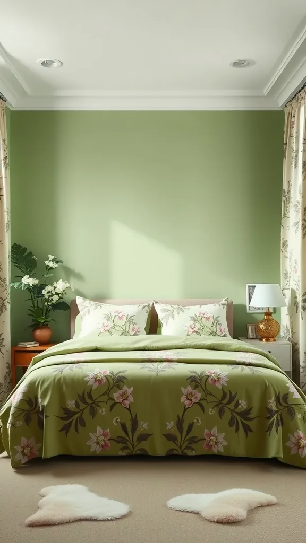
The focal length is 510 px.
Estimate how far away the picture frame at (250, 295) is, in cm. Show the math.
Endpoints: (254, 283), (254, 313)
Real size ≈ 30.2 cm
Apparent size = 313 − 283 = 30 px
Distance = focal length × real size / apparent size = 510 × 30.2 / 30 = 513.4 cm
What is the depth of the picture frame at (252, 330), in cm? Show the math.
Endpoints: (251, 323), (252, 339)
Real size ≈ 15.1 cm
Apparent size = √((252 − 251)² + (339 − 323)²) = 16 px
Distance = focal length × real size / apparent size = 510 × 15.1 / 16 = 481.3 cm
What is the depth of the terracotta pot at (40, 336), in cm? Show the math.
Endpoints: (32, 334), (52, 334)
Real size ≈ 19.0 cm
Apparent size = 52 − 32 = 20 px
Distance = focal length × real size / apparent size = 510 × 19.0 / 20 = 484.5 cm
